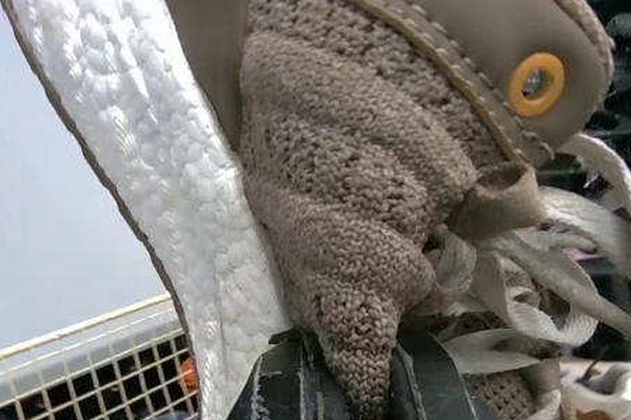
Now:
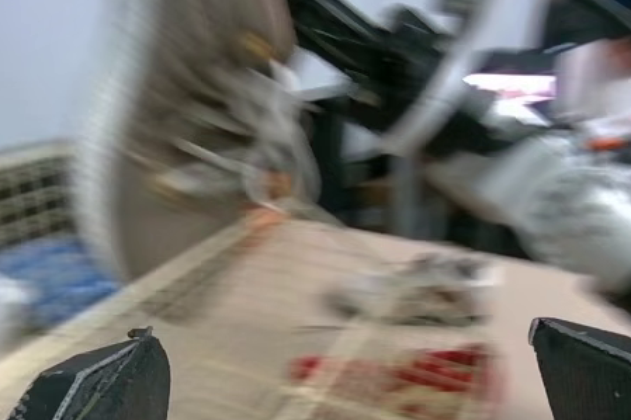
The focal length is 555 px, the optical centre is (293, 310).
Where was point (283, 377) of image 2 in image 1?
out of view
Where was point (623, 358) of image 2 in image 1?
on the gripper
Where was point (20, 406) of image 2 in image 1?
on the gripper
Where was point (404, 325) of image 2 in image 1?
out of view
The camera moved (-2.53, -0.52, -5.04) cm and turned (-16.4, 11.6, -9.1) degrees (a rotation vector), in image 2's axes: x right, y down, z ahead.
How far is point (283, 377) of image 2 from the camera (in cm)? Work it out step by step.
In image 1: out of view, so can't triangulate
Estimated depth ~ 47.6 cm
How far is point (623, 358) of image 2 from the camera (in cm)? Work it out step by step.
In image 1: it moves with the camera, so can't triangulate
Estimated depth ~ 7.4 cm
